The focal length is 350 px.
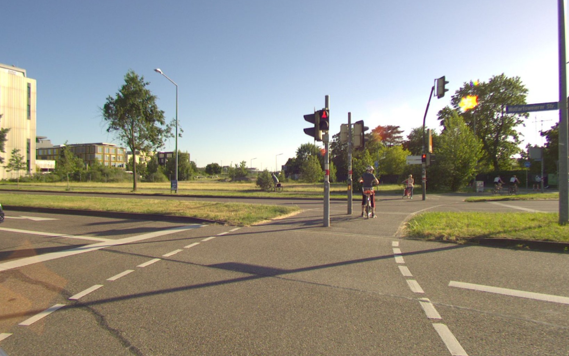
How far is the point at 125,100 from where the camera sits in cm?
2927

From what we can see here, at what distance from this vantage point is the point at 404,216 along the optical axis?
38.9ft

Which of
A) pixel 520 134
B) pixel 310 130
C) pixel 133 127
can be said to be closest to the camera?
pixel 310 130

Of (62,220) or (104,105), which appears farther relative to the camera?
(104,105)

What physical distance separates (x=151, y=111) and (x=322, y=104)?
26.5 meters

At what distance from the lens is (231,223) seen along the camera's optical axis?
9752 mm

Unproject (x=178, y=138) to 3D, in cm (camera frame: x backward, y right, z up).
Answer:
(-3260, -1020, 368)

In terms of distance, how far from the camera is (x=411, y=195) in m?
25.2

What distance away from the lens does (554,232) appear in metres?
7.55

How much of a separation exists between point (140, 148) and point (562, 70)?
31276 mm

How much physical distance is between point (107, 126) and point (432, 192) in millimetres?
31792

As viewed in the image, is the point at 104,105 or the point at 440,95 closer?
the point at 440,95

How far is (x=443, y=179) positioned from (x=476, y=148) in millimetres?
5126

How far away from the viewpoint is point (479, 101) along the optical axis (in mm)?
72128

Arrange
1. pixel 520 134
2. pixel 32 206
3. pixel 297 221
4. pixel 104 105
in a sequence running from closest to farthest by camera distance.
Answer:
pixel 297 221 → pixel 32 206 → pixel 104 105 → pixel 520 134

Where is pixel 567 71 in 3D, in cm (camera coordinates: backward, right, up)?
(-878, 677, 249)

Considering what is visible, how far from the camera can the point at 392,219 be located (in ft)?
36.1

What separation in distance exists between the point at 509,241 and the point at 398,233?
2.25 m

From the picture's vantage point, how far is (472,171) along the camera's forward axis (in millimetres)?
32835

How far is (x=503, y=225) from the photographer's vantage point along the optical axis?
865 cm

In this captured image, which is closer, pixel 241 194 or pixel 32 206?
pixel 32 206

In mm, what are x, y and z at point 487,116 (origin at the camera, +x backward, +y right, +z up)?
(-62152, 34833, 10373)

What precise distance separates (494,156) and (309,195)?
53.2 metres
